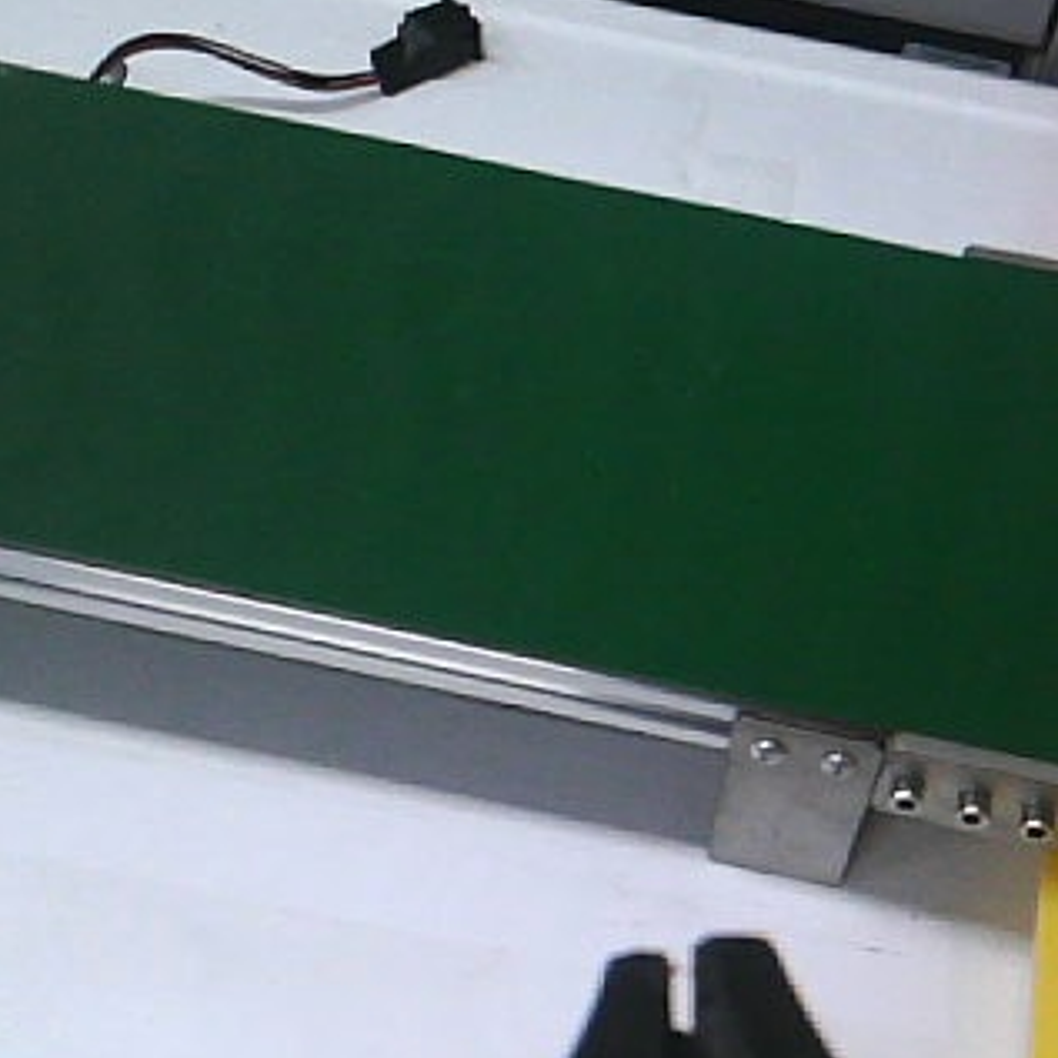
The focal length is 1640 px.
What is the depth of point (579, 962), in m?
0.390
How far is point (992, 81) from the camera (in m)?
0.580
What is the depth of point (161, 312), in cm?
40.0
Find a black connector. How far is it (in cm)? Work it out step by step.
Location: (438, 38)
Endpoints: (375, 70), (476, 19)
Apparent span = sqrt((476 - 375)^2 + (70 - 19)^2) = 113 px
Actual span: about 4.0 cm
Depth = focal length * actual span / apparent span = 1640 * 4.0 / 113 = 58.1 cm
